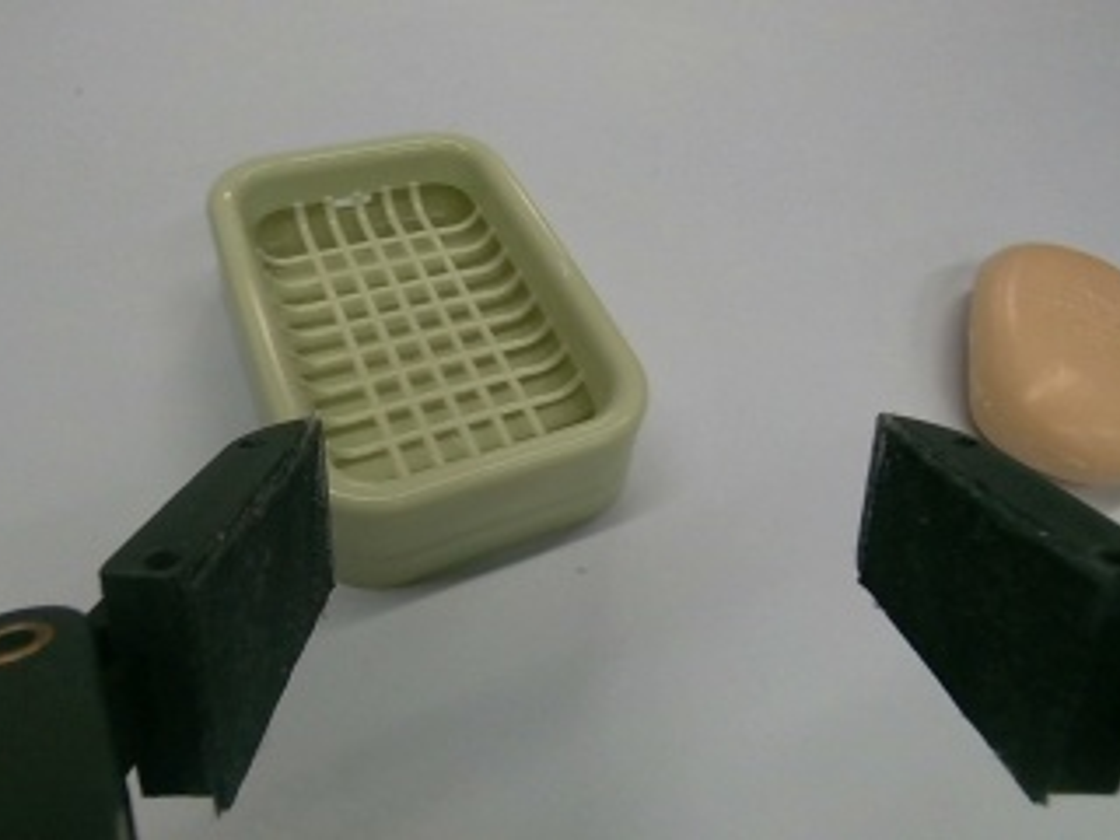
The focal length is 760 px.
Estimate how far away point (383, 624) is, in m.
0.168
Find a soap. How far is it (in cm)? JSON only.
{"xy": [1076, 358], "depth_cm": 21.0}
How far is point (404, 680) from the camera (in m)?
0.162
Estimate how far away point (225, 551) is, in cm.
7.0
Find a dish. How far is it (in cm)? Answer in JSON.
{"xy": [425, 351], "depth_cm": 19.3}
